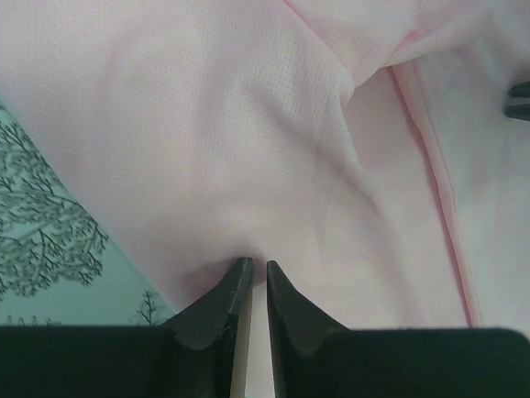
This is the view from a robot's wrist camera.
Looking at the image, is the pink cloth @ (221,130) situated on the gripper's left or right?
Left.
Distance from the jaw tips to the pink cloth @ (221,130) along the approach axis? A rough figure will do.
0.03 metres.
